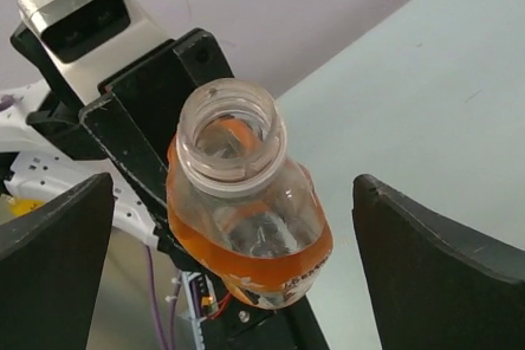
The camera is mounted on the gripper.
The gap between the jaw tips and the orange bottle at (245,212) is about 0.7 inches.
